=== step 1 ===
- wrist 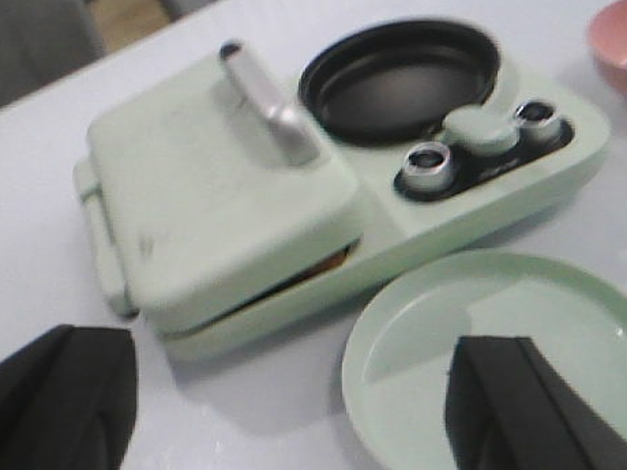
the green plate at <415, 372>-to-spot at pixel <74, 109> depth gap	0.363 m
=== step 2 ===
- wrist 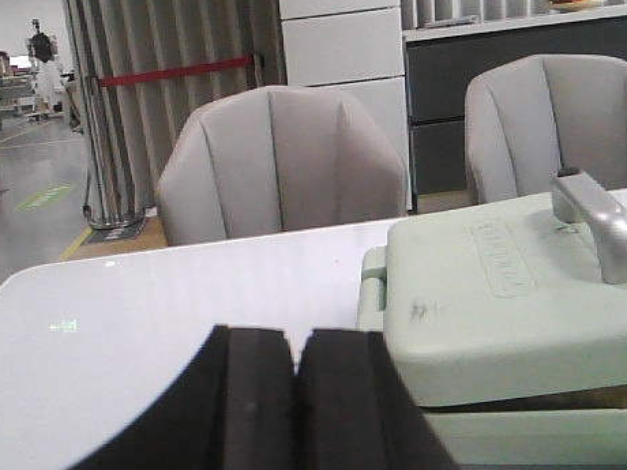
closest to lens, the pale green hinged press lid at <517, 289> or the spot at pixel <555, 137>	The pale green hinged press lid at <517, 289>
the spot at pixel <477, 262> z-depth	0.461 m
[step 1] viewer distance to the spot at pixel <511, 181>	0.440 m
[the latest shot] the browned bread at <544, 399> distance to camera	0.366 m
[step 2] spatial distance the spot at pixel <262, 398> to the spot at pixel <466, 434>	0.303 m
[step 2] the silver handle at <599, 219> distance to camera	0.395 m
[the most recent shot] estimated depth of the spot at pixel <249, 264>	0.821 m
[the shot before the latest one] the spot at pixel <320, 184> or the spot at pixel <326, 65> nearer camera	The spot at pixel <320, 184>
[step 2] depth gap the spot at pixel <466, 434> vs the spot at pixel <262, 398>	0.276 m
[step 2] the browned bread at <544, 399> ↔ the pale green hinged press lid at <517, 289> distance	0.071 m
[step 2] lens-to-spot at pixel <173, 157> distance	1.279 m
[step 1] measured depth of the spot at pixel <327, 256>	0.419 m
